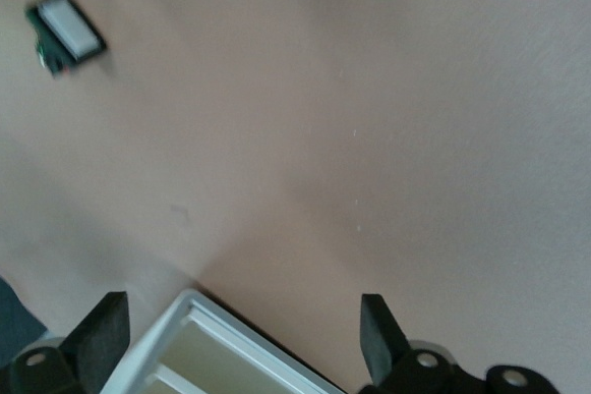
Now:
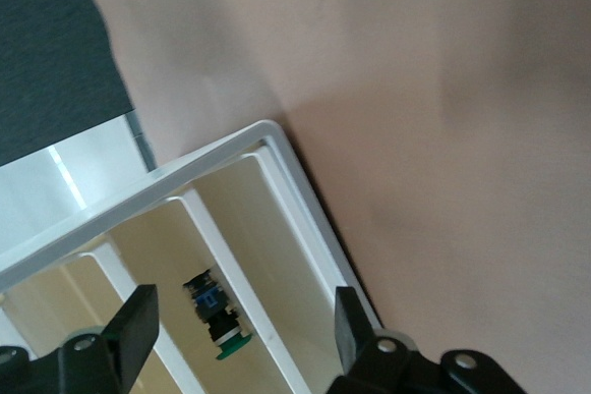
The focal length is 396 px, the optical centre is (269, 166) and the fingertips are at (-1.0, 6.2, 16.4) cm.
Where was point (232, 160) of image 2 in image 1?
[176, 329]
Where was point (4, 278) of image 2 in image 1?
out of view
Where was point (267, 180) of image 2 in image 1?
[207, 330]
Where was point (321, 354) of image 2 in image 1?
out of view
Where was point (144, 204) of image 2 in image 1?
out of view
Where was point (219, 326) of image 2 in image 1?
out of view
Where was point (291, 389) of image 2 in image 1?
out of view
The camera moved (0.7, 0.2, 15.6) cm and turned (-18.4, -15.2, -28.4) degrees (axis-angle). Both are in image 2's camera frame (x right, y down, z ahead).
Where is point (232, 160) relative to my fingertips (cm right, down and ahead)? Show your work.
Same point in image 1: (176, 329)
Lens distortion: small, but the parallax is too slight for a reliable depth
Estimated depth ≈ 30.3 cm
Right of the camera = (x - centre x) * depth / focal length = (232 - 269) * 30.3 / 396 = -2.8 cm
Down from the camera = (y - centre y) * depth / focal length = (160 - 166) * 30.3 / 396 = -0.5 cm
From the fingertips = (right, down, depth) - fingertips = (-2.8, -0.5, 30.3) - (-1.0, 6.2, 16.4) = (-1.8, -6.7, 13.9) cm
If I closed now, would that point be between the fingertips? no
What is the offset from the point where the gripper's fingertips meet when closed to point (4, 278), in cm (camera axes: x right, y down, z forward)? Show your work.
Same point in image 1: out of view, so can't triangulate
Estimated depth ≈ 22.3 cm
Right of the camera ≈ -15.1 cm
Down from the camera ≈ 6.4 cm
From the fingertips = (right, down, depth) - fingertips = (-15.1, 6.4, 22.3) - (-1.0, 6.2, 16.4) = (-14.1, 0.2, 5.9) cm
If I closed now, would that point be between the fingertips? no
